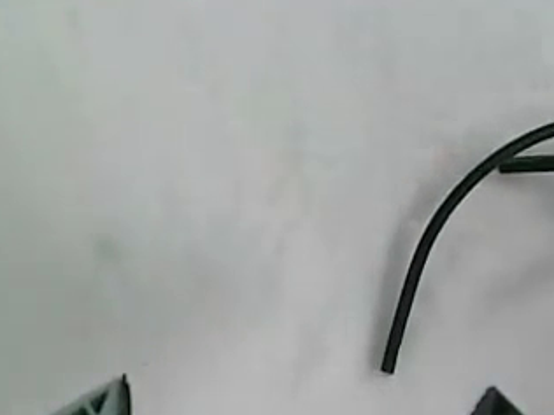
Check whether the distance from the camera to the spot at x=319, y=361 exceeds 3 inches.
yes
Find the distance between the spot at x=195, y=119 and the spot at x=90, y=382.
2.8 inches
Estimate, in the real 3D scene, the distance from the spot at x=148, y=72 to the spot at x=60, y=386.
3.3 inches
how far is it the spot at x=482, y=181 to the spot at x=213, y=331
3.0 inches
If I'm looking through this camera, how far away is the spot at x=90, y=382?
7.2 inches
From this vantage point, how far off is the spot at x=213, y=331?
7.4 inches
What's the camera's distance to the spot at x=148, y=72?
8.2 inches
